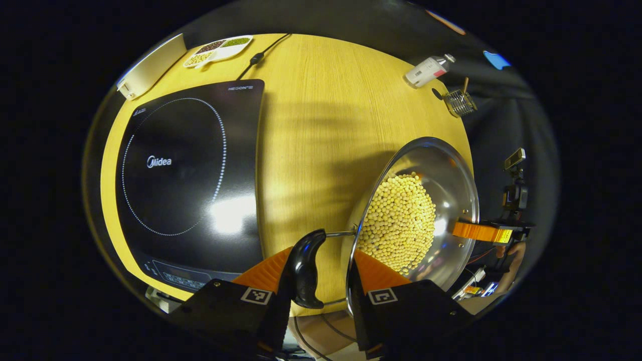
Find the depth of the pale wooden table near [321, 125]. (Unit: cm)
Answer: 22.6
hey which is further back, the spot at pixel [224, 164] or the spot at pixel [298, 214]
Answer: spot at pixel [298, 214]
The curved black side handle near [305, 268] or the spot at pixel [198, 224]: which one is nearer the camera?
Answer: curved black side handle near [305, 268]
Give the depth of the glossy black induction cooktop near [185, 170] relative to the camera. (Unit: cm)
Answer: 13.1
Range to the spot at pixel [314, 119] in cm?
Answer: 22.4
